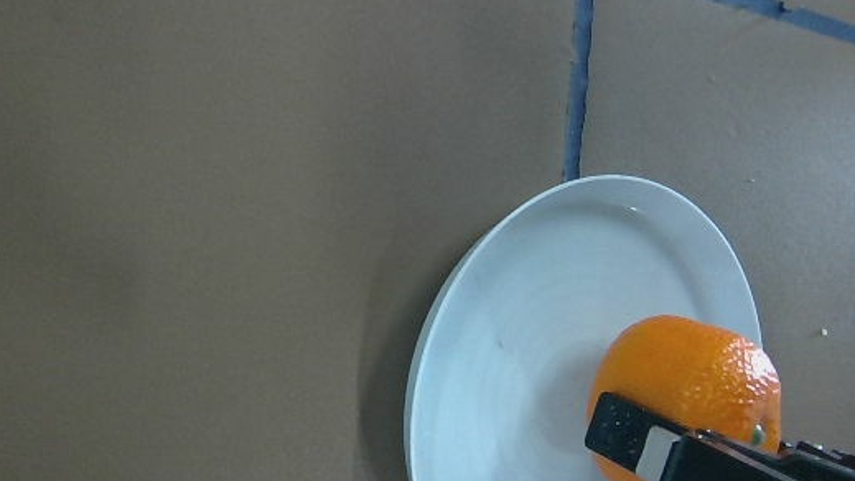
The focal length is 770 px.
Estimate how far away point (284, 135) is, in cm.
26.3
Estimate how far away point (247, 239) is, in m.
0.259
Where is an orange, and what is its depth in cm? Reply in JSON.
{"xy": [699, 373], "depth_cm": 27.2}
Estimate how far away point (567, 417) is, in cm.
32.4
